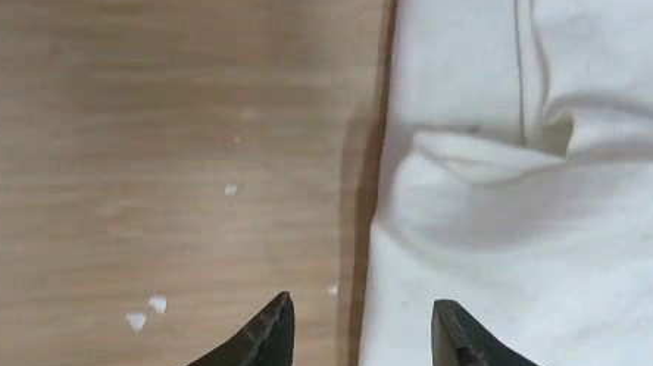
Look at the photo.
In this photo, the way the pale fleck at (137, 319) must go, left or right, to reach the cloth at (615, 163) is right.
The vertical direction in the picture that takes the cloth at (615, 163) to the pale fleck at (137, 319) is down.
